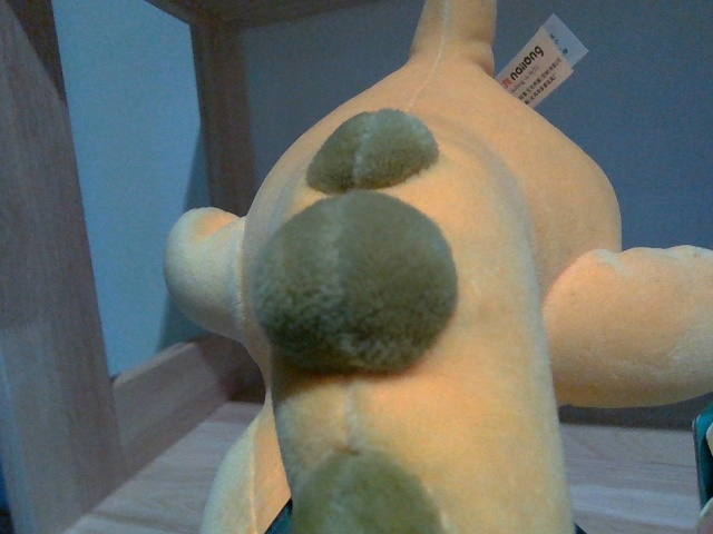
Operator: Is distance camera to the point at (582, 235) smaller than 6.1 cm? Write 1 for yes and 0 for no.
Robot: 0
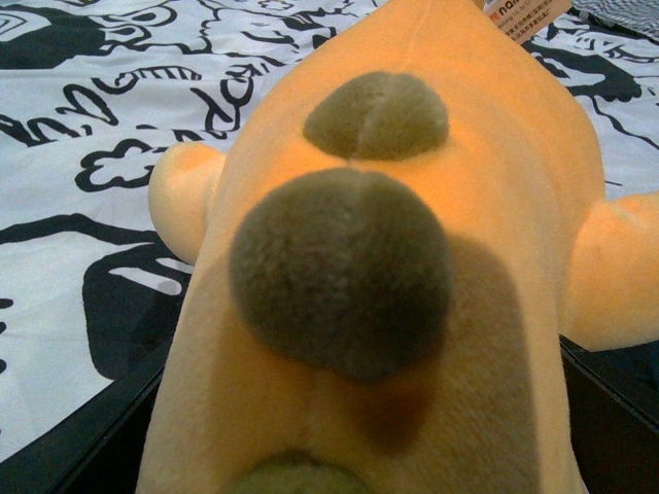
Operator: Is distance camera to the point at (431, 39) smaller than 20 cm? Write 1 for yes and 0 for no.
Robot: 1
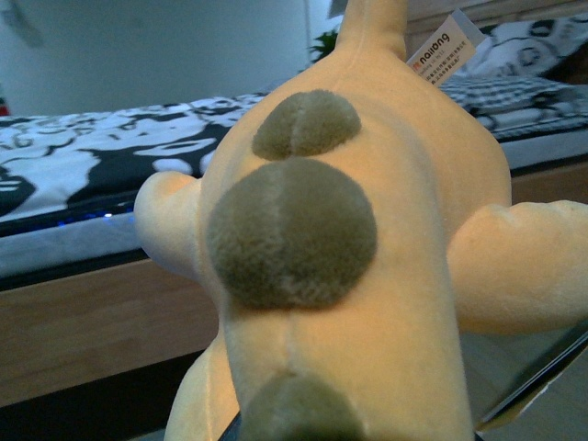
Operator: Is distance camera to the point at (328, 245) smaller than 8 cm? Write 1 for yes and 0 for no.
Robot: 1
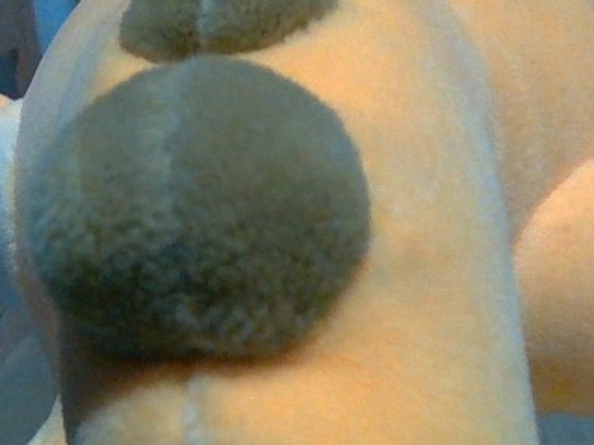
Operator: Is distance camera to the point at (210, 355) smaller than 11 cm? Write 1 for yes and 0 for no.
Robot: 1
